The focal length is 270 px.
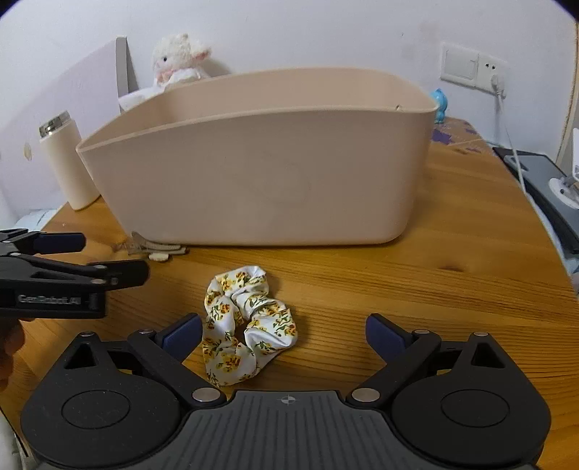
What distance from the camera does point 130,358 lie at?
0.248ft

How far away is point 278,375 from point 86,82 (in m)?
0.915

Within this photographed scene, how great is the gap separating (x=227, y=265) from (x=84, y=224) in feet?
0.823

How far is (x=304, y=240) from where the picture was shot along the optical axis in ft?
0.691

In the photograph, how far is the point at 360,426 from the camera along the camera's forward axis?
0.046m

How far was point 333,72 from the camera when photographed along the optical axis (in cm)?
26.6

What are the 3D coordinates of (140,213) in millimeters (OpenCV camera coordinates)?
(-123, -34, 203)

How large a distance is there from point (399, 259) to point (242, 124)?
155 mm

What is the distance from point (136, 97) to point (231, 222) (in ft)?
1.512

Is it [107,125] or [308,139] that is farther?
[107,125]

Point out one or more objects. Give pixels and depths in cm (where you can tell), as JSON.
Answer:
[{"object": "beige plastic bin", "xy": [261, 170], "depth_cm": 16.1}, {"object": "cord", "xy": [159, 250]}]

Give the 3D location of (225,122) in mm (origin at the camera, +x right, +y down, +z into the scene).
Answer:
(-34, -73, 136)

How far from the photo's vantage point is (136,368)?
0.077 m

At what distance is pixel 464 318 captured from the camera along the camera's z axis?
0.161 m

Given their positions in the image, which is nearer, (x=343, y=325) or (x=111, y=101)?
(x=343, y=325)

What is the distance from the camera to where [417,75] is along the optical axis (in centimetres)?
43.7

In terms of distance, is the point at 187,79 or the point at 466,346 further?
the point at 187,79

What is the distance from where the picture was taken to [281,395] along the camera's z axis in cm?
5.8
